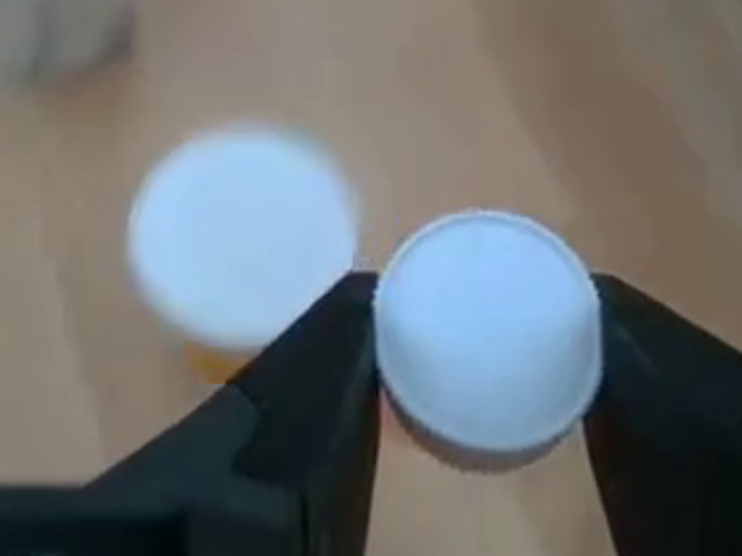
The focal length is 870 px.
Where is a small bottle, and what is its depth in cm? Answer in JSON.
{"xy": [486, 332], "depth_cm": 9.1}
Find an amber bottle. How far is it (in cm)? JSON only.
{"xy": [242, 242], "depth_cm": 16.8}
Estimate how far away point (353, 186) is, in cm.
24.7
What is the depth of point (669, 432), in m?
0.078
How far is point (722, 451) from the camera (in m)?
0.068
